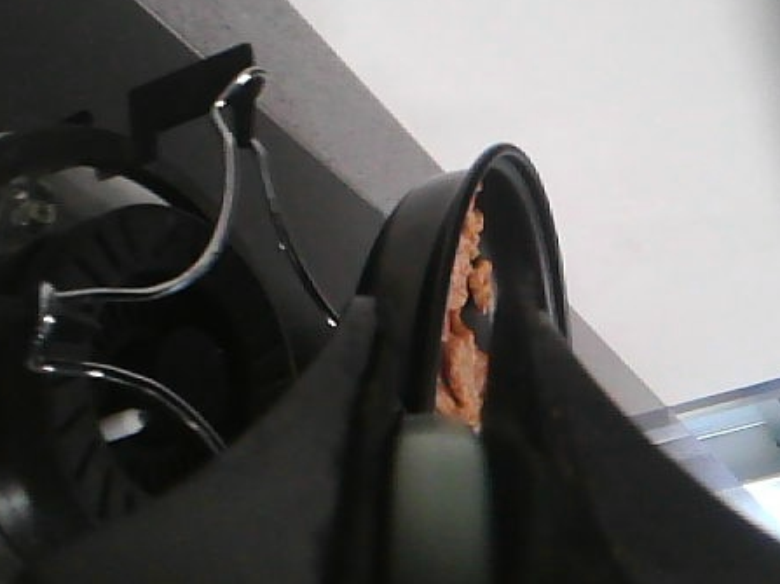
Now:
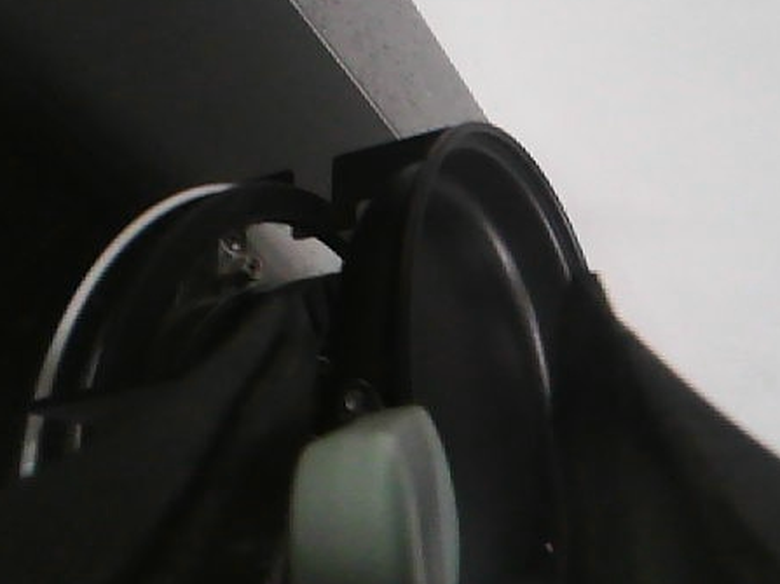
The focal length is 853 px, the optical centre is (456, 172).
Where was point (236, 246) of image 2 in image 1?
[23, 194]
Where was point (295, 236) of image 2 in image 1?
[100, 177]
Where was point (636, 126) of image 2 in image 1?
[466, 23]
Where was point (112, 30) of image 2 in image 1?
out of view
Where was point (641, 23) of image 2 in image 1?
out of view
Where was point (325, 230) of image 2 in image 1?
[128, 166]
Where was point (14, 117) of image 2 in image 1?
out of view
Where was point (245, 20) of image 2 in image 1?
out of view
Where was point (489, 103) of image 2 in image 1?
[317, 17]
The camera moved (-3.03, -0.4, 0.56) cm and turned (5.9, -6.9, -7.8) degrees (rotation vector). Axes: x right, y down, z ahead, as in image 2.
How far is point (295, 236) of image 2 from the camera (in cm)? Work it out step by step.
Match in image 1: (100, 177)
Lens distortion: small
With the camera's turn undone = (100, 177) rotated by (-5.9, 6.9, 7.8) degrees = (211, 223)
Parallax in x = 211 − 295 = -84 px
Pixels from centre = 211 − 456 = -245 px
Depth = (focal length × move right − pixels from centre × move ahead) / parallax = (853 × (-3.03) − (-245) × 0.56) / (-84) = (-2584.59 − (-137.2)) / (-84) = -2447.39 / (-84) = 29.1 cm
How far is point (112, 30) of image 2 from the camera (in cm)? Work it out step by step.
Match in image 1: out of view, so can't triangulate
Estimated depth ≈ 25.2 cm
